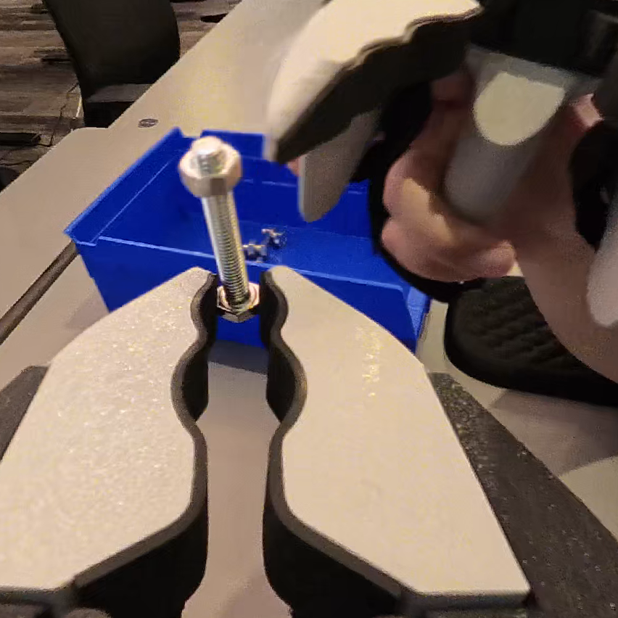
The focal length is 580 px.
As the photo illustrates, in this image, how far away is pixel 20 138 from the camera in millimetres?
2401

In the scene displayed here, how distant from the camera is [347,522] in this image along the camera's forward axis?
7.2cm

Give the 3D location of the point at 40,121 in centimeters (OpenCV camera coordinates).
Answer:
(-131.4, -90.3, 266.7)

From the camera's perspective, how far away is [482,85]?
0.589 feet

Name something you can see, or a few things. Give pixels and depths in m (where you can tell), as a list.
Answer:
- upright bolt (222, 224): 0.110 m
- blue bin (151, 244)

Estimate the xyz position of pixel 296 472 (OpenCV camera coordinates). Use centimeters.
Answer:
(-0.3, 2.2, 7.8)

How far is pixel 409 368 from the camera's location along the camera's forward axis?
0.10 m

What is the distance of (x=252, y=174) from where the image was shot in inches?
24.48

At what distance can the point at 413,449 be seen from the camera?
0.275ft

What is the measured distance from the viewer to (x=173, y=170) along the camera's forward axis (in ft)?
2.05

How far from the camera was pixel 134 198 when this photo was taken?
554 mm
